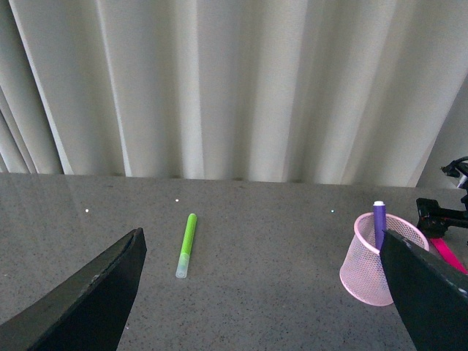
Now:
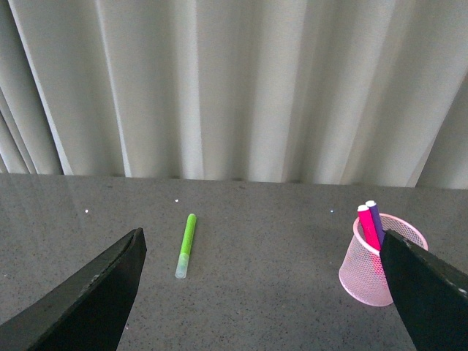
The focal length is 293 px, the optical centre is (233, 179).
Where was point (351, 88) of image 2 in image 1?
[352, 87]
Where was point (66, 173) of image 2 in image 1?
[66, 173]
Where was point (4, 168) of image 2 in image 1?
[4, 168]
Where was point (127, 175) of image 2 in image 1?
[128, 175]
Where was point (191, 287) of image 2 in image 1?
[191, 287]
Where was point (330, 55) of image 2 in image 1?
[330, 54]
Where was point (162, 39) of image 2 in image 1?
[163, 38]
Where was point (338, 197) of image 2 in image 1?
[338, 196]
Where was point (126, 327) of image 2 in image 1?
[127, 327]
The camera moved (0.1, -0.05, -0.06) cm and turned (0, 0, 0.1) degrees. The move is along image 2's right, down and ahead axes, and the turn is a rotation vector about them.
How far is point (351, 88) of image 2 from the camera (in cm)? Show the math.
Same point in image 1: (352, 87)
Lens distortion: small
With the camera's turn undone = (352, 87) rotated by (0, 0, -0.1) degrees = (352, 87)
Parallax in x = 352 - 351 = 1 px, too small to triangulate
Depth by eye ~ 54.5 cm
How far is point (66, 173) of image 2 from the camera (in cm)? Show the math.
Same point in image 1: (66, 173)
Lens distortion: small
With the camera's turn undone = (66, 173) rotated by (0, 0, -0.1) degrees = (66, 173)
Parallax in x = 66 - 66 = 0 px, too small to triangulate
Depth by eye ~ 64.9 cm
